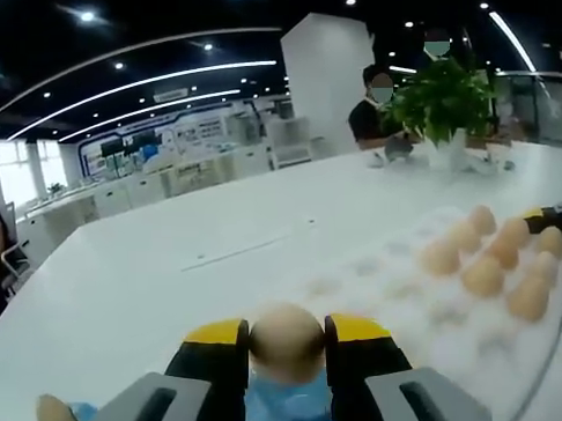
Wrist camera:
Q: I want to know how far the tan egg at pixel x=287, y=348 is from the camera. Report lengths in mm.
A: That's 92 mm.
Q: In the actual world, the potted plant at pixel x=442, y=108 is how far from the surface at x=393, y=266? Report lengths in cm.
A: About 52.1 cm, straight-line.
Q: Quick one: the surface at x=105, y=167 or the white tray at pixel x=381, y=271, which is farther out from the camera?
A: The surface at x=105, y=167 is the more distant one.
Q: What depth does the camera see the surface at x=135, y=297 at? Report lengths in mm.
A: It's 281 mm away.
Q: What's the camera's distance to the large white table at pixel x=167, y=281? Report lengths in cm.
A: That's 31.6 cm.
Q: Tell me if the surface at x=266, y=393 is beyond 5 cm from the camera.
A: Yes.
